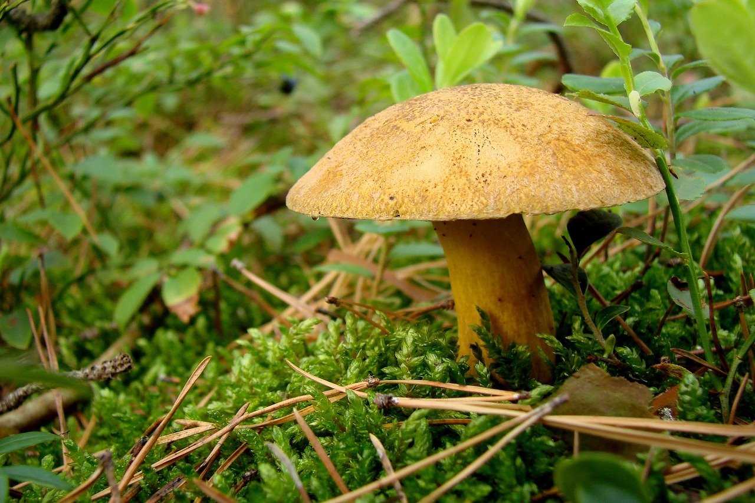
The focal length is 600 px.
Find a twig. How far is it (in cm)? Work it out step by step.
Position in the image: (56, 177)
Edge pixels: (9, 104), (101, 245)
Size in the image = sqrt((101 - 9)**2 + (245 - 104)**2) = 168 px
True size ~ 6.6 cm
Depth = focal length * true size / size in the image = 600 * 6.6 / 168 = 23.6 cm
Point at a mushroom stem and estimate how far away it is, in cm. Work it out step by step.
Position in the image: (498, 284)
Edge pixels: (466, 220), (545, 381)
Size in the image = sqrt((545 - 466)**2 + (381 - 220)**2) = 179 px
True size ~ 4.4 cm
Depth = focal length * true size / size in the image = 600 * 4.4 / 179 = 14.7 cm
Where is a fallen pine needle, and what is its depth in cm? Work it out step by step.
Position in the image: (321, 451)
Edge pixels: (294, 409), (345, 492)
Size in the image = sqrt((345 - 294)**2 + (492 - 409)**2) = 97 px
True size ~ 2.1 cm
Depth = focal length * true size / size in the image = 600 * 2.1 / 97 = 13.0 cm
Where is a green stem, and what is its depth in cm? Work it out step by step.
Position in the image: (689, 255)
Edge pixels: (660, 151), (719, 387)
Size in the image = sqrt((719 - 660)**2 + (387 - 151)**2) = 243 px
True size ~ 5.1 cm
Depth = focal length * true size / size in the image = 600 * 5.1 / 243 = 12.6 cm
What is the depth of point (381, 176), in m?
0.124
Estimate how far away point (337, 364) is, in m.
0.162
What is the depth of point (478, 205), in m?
0.114
